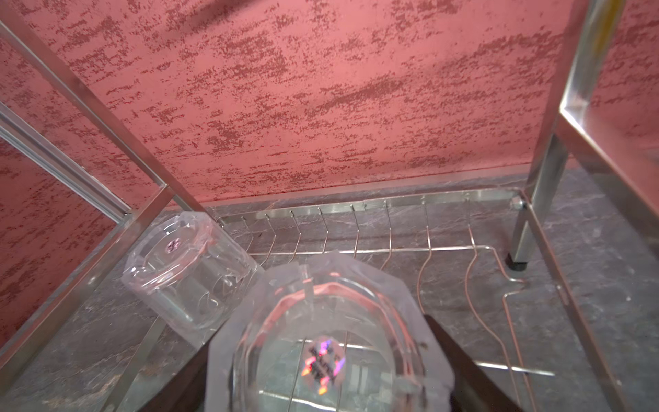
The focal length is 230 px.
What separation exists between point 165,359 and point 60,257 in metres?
0.465

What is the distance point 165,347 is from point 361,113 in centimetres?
37.1

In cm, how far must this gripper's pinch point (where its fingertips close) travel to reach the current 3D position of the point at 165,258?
13.8

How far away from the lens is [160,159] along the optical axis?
1.491ft

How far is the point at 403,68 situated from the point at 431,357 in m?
0.268

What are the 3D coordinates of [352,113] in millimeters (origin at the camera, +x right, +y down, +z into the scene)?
(36, -107, 305)

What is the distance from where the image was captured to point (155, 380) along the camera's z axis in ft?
0.857

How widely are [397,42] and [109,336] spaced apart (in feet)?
1.687

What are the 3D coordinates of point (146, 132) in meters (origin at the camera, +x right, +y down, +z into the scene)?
(-0.315, -0.113, 0.408)

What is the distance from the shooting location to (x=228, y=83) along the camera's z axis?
0.309 meters

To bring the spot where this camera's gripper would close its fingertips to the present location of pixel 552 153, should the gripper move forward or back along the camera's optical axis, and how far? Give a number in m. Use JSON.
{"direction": "forward", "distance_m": 0.045}

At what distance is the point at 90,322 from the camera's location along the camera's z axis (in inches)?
14.13

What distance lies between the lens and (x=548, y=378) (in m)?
0.164

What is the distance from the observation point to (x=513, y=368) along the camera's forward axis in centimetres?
17.3

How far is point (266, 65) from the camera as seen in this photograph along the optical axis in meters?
0.284

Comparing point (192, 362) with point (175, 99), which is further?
point (175, 99)

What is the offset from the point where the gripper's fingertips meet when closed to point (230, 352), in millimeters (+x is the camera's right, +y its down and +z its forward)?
(-29, -6, -21)

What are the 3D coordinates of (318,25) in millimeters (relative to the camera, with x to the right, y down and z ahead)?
(-7, -172, 243)

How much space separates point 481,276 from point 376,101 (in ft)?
0.700

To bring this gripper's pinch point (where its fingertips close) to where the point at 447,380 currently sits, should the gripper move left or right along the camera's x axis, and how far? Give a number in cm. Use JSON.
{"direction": "right", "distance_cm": 3.4}

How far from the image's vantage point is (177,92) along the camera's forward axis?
335 mm

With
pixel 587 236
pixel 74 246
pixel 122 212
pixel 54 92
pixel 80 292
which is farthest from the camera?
pixel 122 212

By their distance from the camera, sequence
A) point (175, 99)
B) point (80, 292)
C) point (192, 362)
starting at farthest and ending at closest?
point (175, 99), point (80, 292), point (192, 362)

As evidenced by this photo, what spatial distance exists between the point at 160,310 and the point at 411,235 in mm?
250

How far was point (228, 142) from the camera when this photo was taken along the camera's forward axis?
0.383m

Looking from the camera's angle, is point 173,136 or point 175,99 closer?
point 175,99

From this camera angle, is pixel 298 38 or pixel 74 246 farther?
pixel 74 246
